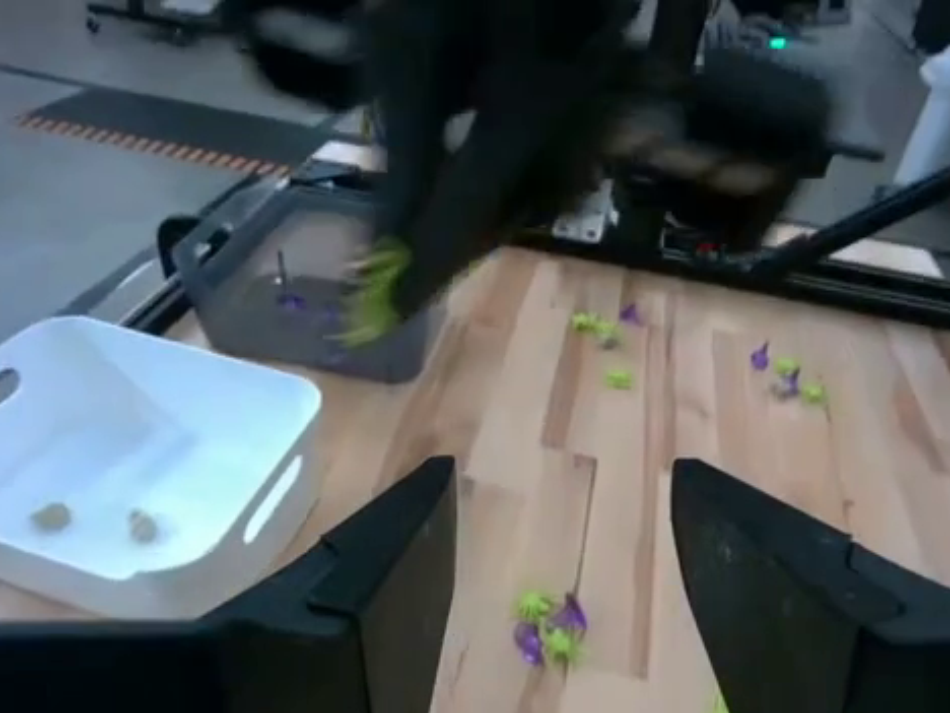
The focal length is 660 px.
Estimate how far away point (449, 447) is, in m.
0.464
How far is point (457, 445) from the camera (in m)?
0.467
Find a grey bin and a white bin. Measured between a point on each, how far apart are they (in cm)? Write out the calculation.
Grey bin: pixel (268, 317), depth ≈ 48.8 cm
White bin: pixel (116, 423), depth ≈ 43.5 cm
Offset across the image ≈ 11.2 cm
Depth offset = 48.8 - 43.5 = 5.3 cm
Distance = sqrt(offset across the image^2 + depth offset^2) = sqrt(11.2^2 + 5.3^2) = 12.4 cm
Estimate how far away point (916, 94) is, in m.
3.246
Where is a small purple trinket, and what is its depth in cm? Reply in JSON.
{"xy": [526, 630], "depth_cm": 36.4}
